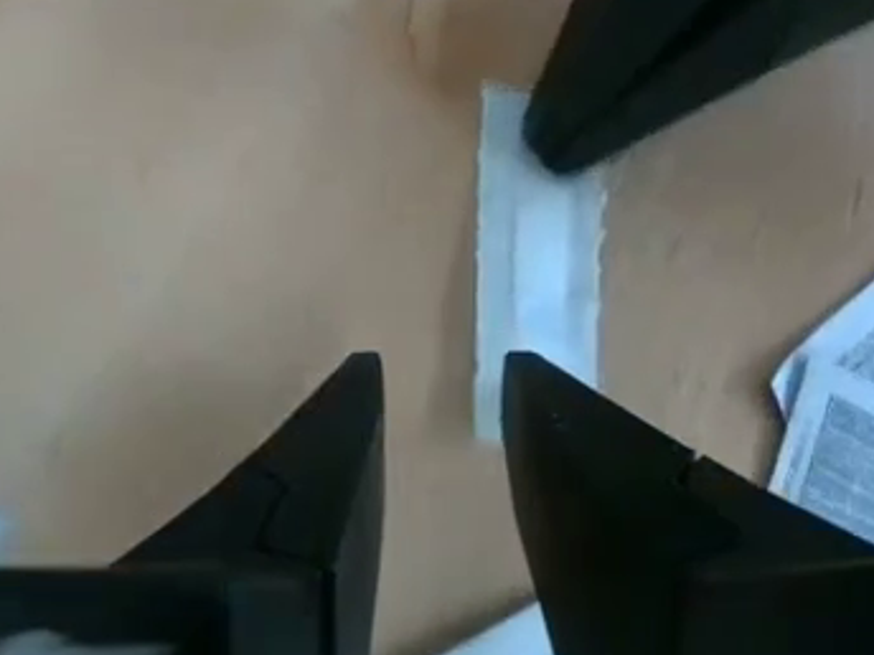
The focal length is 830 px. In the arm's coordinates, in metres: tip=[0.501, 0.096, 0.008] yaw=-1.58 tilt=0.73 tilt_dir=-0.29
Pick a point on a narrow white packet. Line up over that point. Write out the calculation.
Narrow white packet: pixel (542, 209)
Spot straight below the gripper: (433, 418)
Gap right in the image ≈ 0.020 m
Gap up in the image ≈ 0.035 m
Image right, in the arm's axes = (cos(yaw), sin(yaw)) = (cos(-1.58), sin(-1.58)) = (-0.009, -1.000)
Image up, in the arm's axes = (-sin(yaw), cos(yaw)) = (1.000, -0.009)
Move = gap right × image right + gap up × image up = 0.020 × (-0.009, -1.000) + 0.035 × (1.000, -0.009) = (0.035, -0.020) m
New position = tip + move = (0.501, 0.096) + (0.035, -0.020) = (0.536, 0.076) m
Length of the move = √(0.035² + (-0.020)²) = 0.040 m
Lined up to begin with (within 0.02 m)? 0.040 ≥ 0.02, so no
